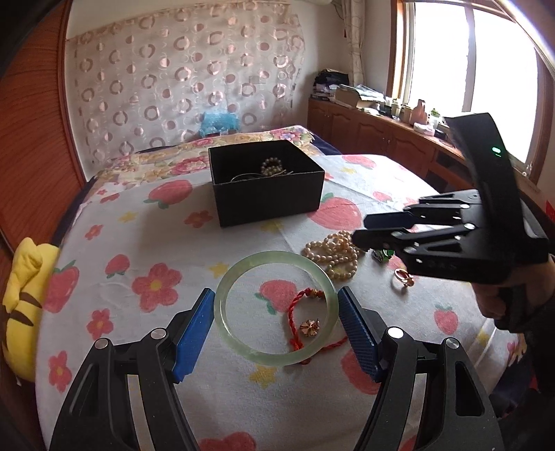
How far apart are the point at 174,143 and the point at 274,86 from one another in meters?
1.139

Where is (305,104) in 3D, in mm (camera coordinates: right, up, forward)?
(316, 1442, 2011)

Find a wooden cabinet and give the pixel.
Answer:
(382,132)

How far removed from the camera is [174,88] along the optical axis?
4.687 ft

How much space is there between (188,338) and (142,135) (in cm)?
219.2

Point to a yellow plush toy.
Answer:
(21, 305)

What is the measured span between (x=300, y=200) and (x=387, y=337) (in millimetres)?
205

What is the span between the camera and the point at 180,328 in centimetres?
7.4

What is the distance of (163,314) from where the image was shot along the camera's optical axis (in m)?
0.159

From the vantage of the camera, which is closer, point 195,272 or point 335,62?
point 195,272

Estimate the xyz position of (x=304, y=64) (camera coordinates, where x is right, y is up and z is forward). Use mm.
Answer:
(285, 1784, 1675)

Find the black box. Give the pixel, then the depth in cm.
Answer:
(267, 198), 23.6 cm

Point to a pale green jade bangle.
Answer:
(222, 309)

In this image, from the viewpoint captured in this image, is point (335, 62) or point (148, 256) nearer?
point (148, 256)

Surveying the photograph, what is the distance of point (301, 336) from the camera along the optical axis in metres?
0.153

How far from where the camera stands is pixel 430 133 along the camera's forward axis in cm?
104.3

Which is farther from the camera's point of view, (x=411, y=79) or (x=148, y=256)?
(x=411, y=79)

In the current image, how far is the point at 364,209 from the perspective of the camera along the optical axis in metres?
0.283

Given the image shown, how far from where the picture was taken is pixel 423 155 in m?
1.063

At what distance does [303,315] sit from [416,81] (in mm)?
2273

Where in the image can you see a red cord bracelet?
(298, 316)

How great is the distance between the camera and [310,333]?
15.2 centimetres
